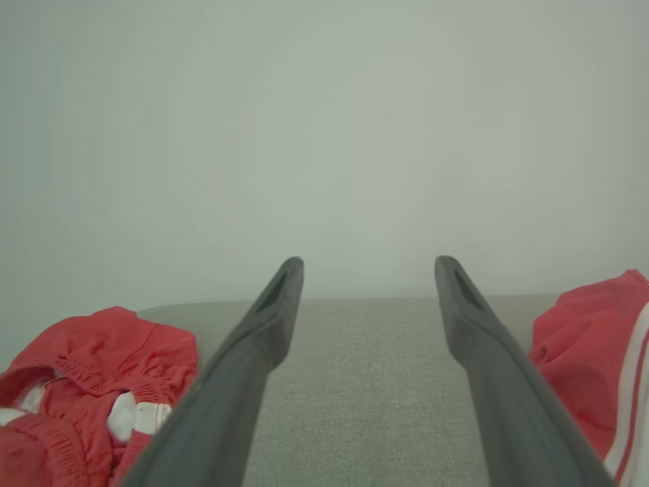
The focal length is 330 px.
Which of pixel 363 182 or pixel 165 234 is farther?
pixel 165 234

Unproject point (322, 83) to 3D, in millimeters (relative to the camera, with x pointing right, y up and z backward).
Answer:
(-2, 249, -523)

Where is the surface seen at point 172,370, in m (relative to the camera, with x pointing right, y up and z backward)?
(-0.131, -0.111, -0.292)

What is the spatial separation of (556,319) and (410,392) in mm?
146

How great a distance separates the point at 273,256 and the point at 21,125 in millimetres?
465

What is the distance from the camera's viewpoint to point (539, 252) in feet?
1.875

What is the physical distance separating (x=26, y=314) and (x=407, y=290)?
76.8 centimetres

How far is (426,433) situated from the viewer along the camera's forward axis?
24.1 cm

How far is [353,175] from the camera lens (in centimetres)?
55.9

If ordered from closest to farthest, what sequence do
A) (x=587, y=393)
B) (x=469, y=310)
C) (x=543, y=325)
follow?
(x=469, y=310) → (x=587, y=393) → (x=543, y=325)

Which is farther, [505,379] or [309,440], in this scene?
[309,440]

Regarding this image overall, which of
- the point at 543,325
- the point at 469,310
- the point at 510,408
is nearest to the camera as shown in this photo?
the point at 510,408

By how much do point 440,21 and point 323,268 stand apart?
442mm

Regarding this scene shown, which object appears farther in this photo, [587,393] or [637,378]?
[587,393]

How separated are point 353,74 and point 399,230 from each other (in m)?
0.264

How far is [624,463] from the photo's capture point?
171 mm

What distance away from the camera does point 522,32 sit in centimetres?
47.4

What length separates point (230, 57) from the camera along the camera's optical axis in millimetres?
525

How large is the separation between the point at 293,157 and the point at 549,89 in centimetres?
43.1

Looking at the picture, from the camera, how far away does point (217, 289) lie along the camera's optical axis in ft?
2.117

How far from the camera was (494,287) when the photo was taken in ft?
1.964

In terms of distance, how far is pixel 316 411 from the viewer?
271mm

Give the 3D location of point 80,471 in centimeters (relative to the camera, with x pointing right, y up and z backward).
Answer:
(-15.6, -14.6, -21.1)
